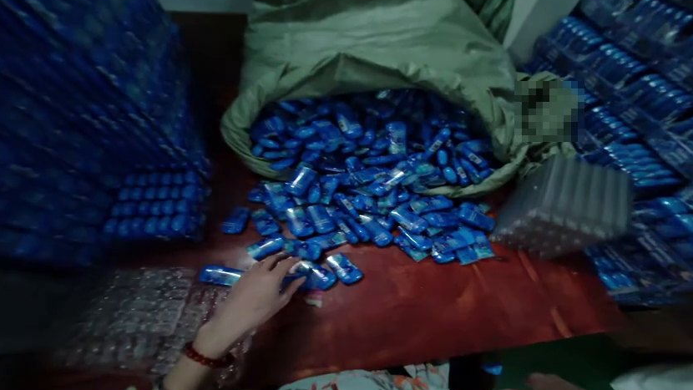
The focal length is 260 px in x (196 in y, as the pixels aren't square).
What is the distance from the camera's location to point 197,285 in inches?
16.04

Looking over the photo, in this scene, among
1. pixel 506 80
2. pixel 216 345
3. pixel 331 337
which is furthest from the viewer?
pixel 506 80

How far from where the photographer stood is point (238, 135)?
513 millimetres

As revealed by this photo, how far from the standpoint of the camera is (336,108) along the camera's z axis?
1.740 feet

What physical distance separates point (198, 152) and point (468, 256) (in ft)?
1.824

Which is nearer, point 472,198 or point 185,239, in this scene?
point 185,239

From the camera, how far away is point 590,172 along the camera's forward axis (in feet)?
1.247

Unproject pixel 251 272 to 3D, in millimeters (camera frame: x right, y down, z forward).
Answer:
(-122, 135, 331)

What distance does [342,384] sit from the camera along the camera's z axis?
0.256 metres

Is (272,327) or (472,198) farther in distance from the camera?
(472,198)

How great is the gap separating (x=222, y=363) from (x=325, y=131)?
45.8 cm

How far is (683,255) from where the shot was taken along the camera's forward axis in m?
0.322

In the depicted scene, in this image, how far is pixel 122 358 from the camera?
32.8 centimetres

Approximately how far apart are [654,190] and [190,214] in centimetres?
74.0

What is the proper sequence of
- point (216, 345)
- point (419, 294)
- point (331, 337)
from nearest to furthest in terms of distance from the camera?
point (216, 345)
point (331, 337)
point (419, 294)

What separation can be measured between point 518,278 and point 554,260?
3.72 inches

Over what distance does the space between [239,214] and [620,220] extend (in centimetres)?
59.0

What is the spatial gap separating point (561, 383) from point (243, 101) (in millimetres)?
718

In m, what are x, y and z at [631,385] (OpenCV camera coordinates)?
(1.012, 0.885, 0.697)

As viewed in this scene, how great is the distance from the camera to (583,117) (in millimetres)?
525

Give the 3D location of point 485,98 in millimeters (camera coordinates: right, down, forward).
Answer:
(212, -189, 426)

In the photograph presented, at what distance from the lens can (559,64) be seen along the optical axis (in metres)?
0.603

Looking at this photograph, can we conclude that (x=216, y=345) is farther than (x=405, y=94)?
No
